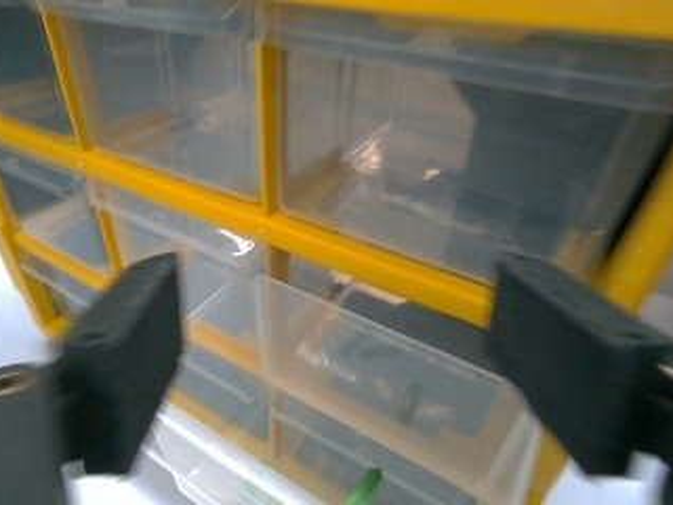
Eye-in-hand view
The distance from the camera to the drawer at (x=377, y=369) is 19 cm.
The image puts point (x=146, y=388) at a depth of 8 cm.
Point (x=394, y=72) is at a depth of 14 cm.
